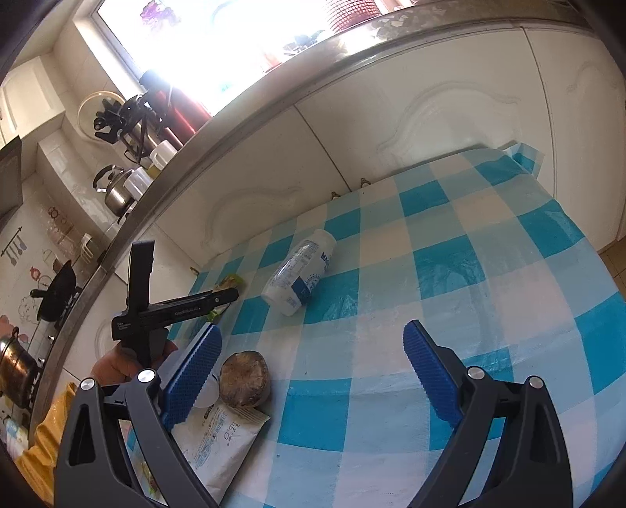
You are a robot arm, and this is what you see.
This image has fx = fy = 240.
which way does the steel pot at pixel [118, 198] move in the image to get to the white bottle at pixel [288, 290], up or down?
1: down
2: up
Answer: 1: down
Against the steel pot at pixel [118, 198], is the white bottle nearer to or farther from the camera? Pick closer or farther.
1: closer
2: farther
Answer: 1: closer
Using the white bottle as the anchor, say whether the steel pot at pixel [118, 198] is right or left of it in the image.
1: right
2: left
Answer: 2: left
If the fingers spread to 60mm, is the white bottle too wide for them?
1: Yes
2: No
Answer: 2: No
